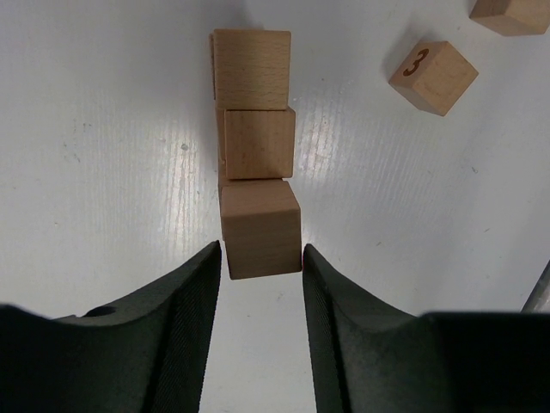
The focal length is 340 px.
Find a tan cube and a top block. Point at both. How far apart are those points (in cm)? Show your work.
Tan cube: pixel (260, 212), depth ~ 12.7 cm
Top block: pixel (251, 58), depth ~ 13.0 cm
Gap across the image ~ 6.0 cm
Depth gap = 13.0 - 12.7 = 0.3 cm
Distance = sqrt(gap across the image**2 + depth gap**2) = sqrt(6.0**2 + 0.3**2) = 6.0 cm
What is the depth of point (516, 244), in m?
0.284
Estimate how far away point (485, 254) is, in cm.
28.5
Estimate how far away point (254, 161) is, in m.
0.148
